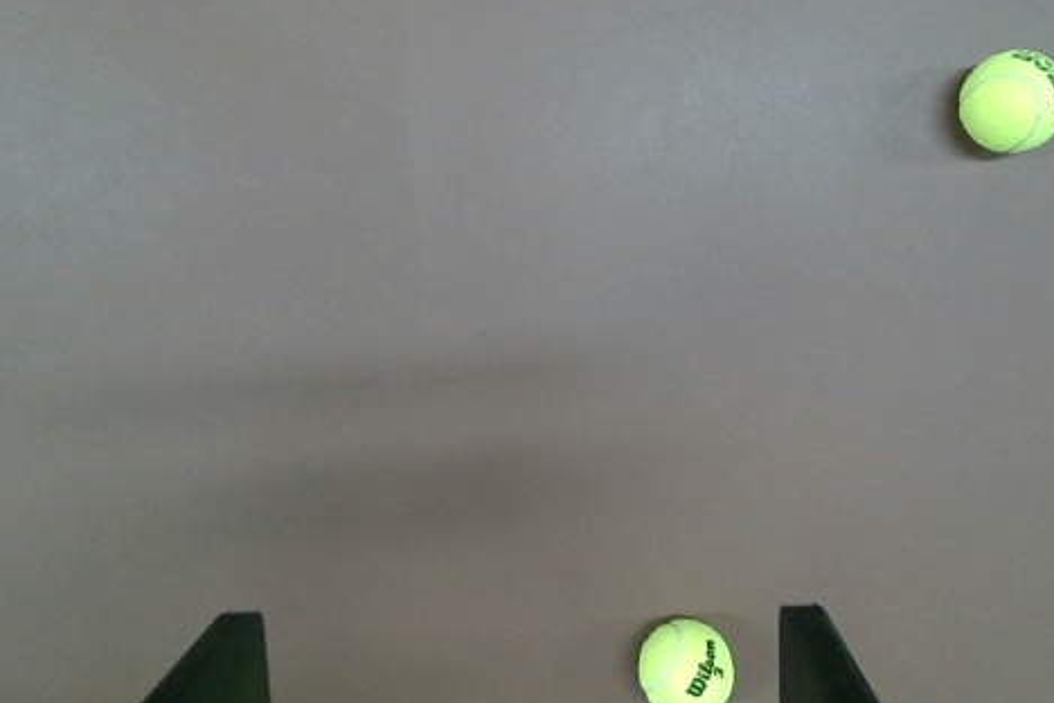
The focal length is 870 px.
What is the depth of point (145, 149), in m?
0.629
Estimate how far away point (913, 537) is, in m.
0.645
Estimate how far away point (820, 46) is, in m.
0.610
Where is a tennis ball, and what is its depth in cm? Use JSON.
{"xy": [1014, 102], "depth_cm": 55.7}
